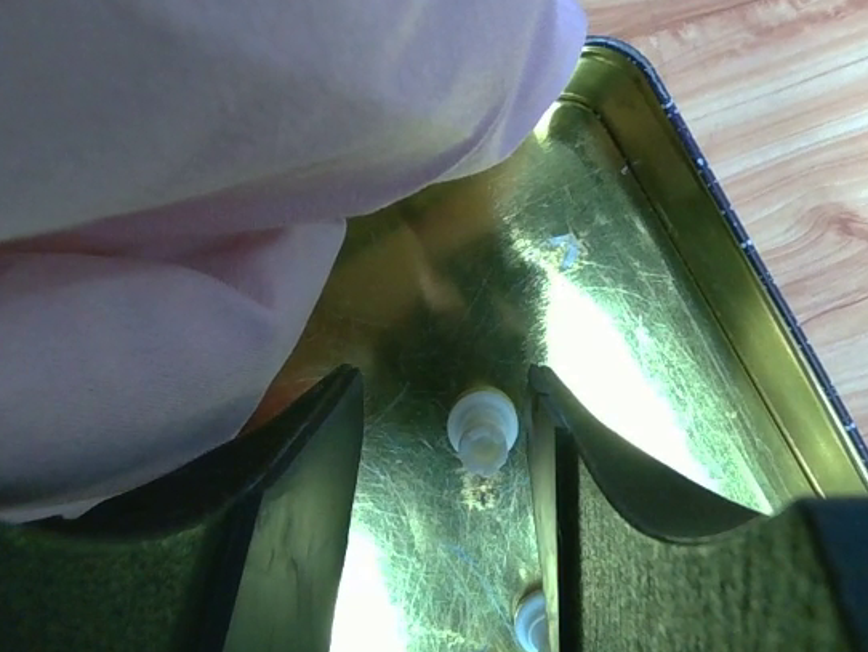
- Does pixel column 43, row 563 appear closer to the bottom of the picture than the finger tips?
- Yes.
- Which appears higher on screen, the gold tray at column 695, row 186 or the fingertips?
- In the photo, the gold tray at column 695, row 186 appears higher than the fingertips.
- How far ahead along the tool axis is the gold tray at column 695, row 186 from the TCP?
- 0.022 m ahead.
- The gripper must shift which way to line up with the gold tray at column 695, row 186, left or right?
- The answer is right.
